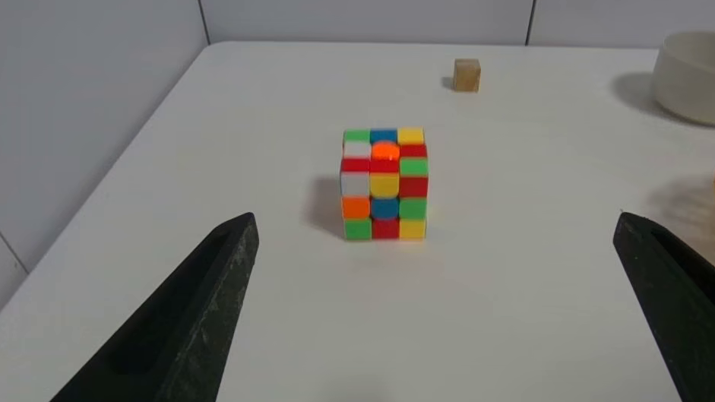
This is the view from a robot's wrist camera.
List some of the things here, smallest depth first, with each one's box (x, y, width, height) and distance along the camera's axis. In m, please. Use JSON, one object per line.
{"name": "colorful rubik's cube", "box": [340, 128, 89, 112], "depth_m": 0.303}
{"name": "green object", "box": [400, 157, 28, 19], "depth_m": 0.308}
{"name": "green object", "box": [399, 198, 27, 22], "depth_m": 0.320}
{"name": "green object", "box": [344, 219, 28, 21], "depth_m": 0.331}
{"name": "small wooden block", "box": [454, 59, 27, 34], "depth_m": 0.502}

